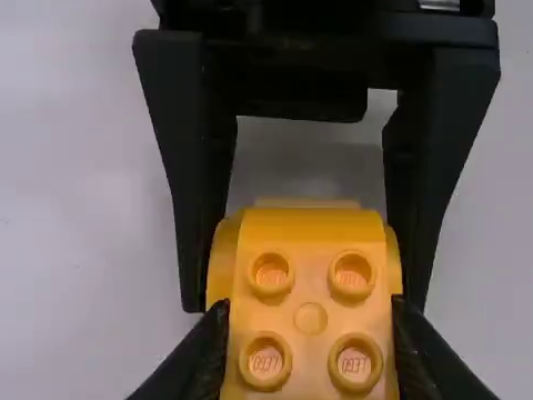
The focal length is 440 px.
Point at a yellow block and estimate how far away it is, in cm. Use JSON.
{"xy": [308, 277], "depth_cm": 8.8}
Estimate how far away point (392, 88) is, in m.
0.13
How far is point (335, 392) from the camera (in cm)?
7.8
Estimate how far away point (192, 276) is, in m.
0.12
